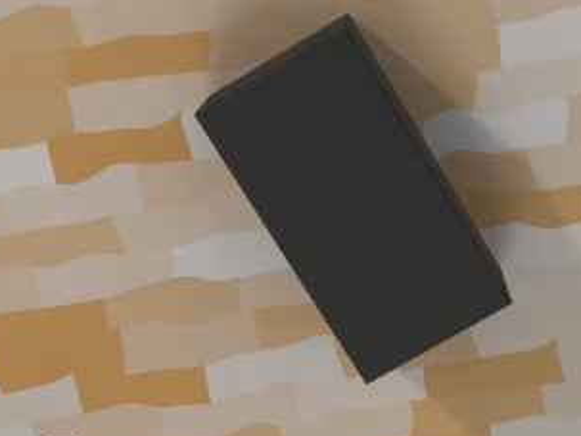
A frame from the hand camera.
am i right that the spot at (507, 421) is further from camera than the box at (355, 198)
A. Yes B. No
A
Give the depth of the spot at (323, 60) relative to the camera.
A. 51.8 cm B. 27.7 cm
B
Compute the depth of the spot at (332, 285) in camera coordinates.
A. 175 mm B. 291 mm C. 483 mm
B
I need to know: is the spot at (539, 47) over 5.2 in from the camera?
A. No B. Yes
B
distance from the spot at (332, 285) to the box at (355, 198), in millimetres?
23 mm
